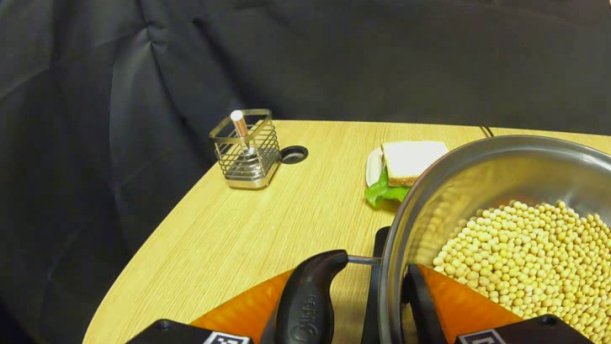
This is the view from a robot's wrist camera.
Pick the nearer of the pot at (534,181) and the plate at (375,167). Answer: the pot
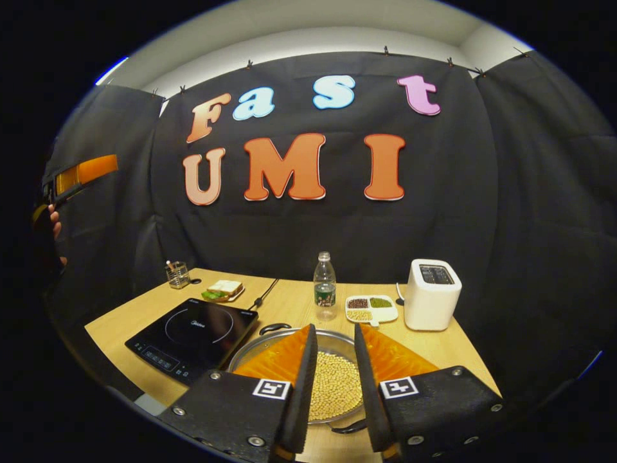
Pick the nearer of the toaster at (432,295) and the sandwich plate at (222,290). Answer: the toaster
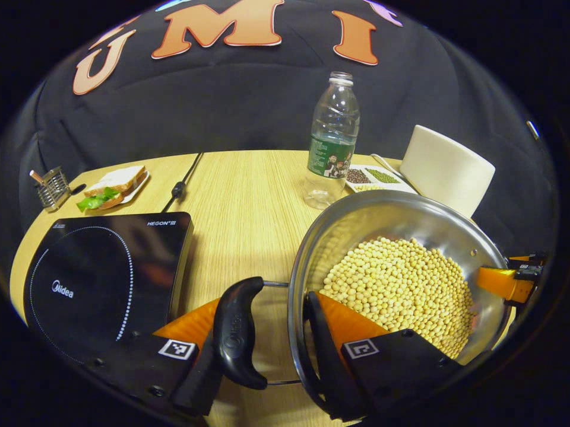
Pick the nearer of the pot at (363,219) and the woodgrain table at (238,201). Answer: the pot
